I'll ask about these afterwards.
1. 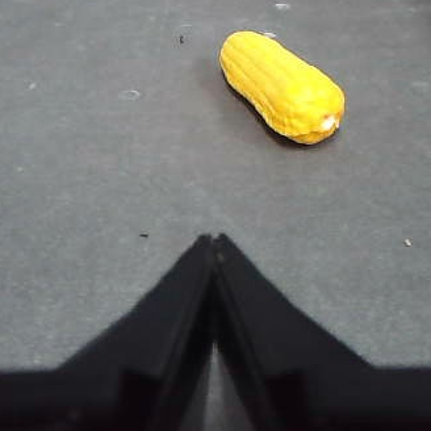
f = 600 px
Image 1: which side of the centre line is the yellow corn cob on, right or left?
right

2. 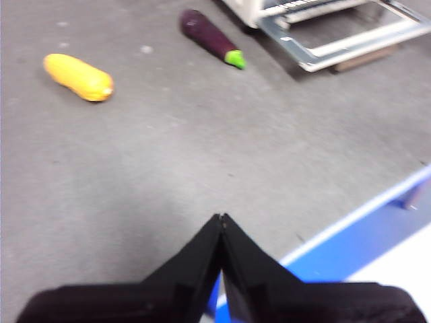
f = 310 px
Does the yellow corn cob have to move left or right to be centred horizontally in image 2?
right

